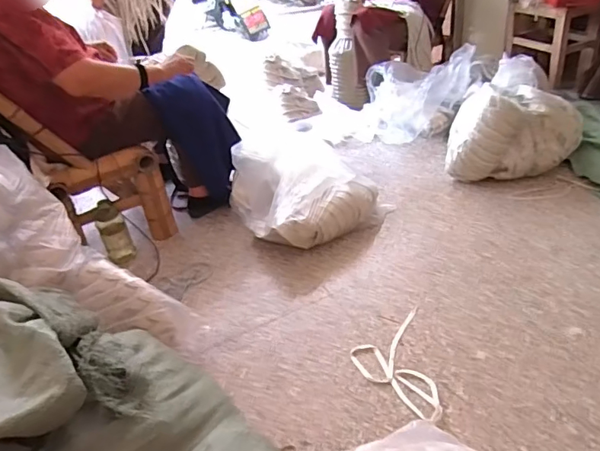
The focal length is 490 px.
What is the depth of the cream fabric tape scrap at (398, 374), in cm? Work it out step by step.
Edges: (409, 311), (438, 421)
Real span ≈ 25.0 cm
Span in pixels = √((438 − 409)² + (421 − 311)²) = 114 px
Depth = focal length × real span / span in pixels = 490 × 25.0 / 114 = 107.5 cm
